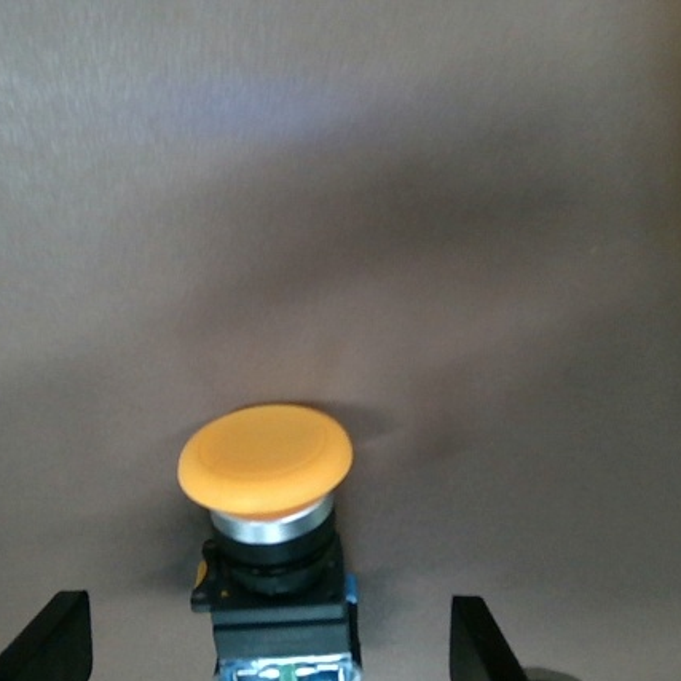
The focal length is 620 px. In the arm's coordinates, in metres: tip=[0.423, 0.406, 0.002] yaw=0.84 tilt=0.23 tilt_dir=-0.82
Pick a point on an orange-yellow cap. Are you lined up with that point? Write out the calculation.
Orange-yellow cap: pixel (268, 455)
Going straight down, the gripper lands at: (277, 609)
Offset right in the image ~ 0.001 m
Offset up in the image ~ 0.050 m
Image right, in the arm's axes = (cos(yaw), sin(yaw)) = (cos(0.84), sin(0.84)) = (0.667, 0.745)
Image up, in the arm's axes = (-sin(yaw), cos(yaw)) = (-0.745, 0.667)
Move = offset right * image right + offset up * image up = 0.001 * (0.667, 0.745) + 0.050 * (-0.745, 0.667) = (-0.037, 0.034) m
New position = tip + move = (0.423, 0.406) + (-0.037, 0.034) = (0.386, 0.440) m
Length of the move = sqrt((-0.037)**2 + 0.034**2) = 0.050 m
Lined up (within 0.02 m)? 0.050 >= 0.02, so no
